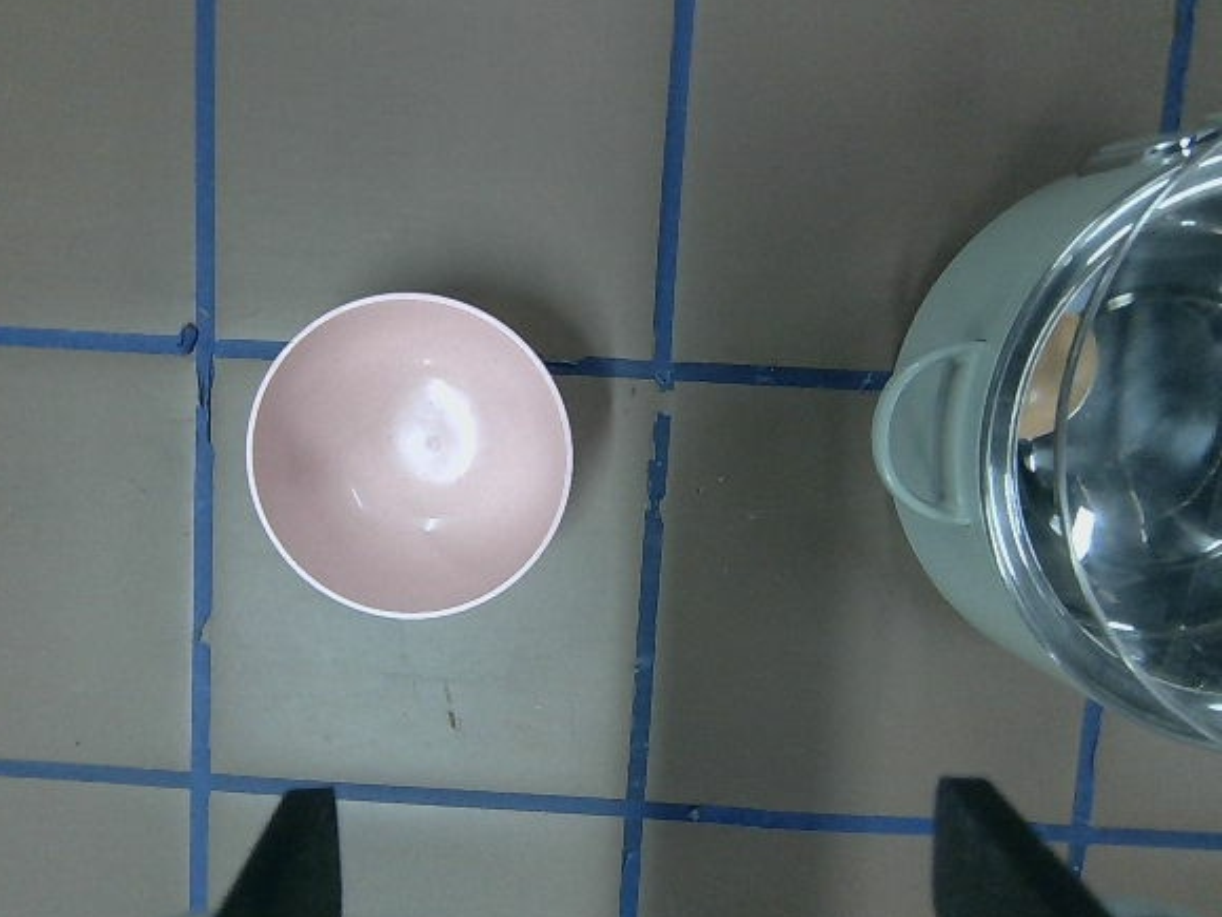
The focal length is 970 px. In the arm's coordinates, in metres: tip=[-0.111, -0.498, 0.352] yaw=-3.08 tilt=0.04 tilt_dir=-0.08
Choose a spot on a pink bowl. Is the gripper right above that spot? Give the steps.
Pink bowl: pixel (409, 433)
Spot straight below the gripper: (602, 500)
Error right in the image ≈ -0.100 m
Error up in the image ≈ 0.036 m
Image right, in the arm's axes = (cos(yaw), sin(yaw)) = (cos(-3.08), sin(-3.08)) = (-0.998, -0.062)
Image up, in the arm's axes = (-sin(yaw), cos(yaw)) = (0.062, -0.998)
Move = error right * image right + error up * image up = -0.100 * (-0.998, -0.062) + 0.036 * (0.062, -0.998) = (0.102, -0.030) m
New position = tip + move = (-0.111, -0.498) + (0.102, -0.030) = (-0.009, -0.528) m
Length of the move = sqrt(0.102^2 + (-0.030)^2) = 0.106 m
Lined up (within 0.02 m)? 0.106 >= 0.02, so no
